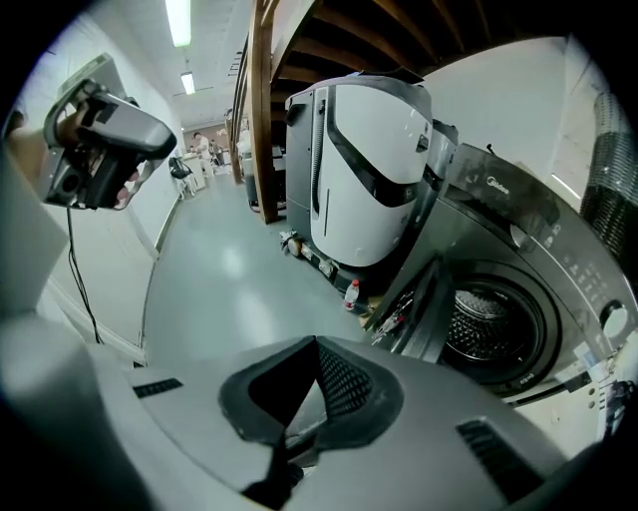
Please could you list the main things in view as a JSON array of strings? ["front-loading washing machine", "tall white and black machine", "wooden staircase", "small bottle", "gripper", "handheld device with a black cable", "ceiling lights", "people in the background"]
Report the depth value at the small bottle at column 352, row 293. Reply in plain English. Seen from the camera, the small bottle at column 352, row 293 lies at a depth of 76.3 centimeters.
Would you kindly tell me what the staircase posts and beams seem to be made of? They seem to be made of wood.
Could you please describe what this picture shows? A wide-angle view from a gripper shows an open front-loading washing machine, a tall white and black machine beneath wooden stairs, and a long room with a grey floor and people in the distance.
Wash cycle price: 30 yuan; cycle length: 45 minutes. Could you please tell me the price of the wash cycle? 30 yuan
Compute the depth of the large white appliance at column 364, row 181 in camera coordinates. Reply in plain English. Judging by eye, the large white appliance at column 364, row 181 is 50.8 centimeters from the camera.
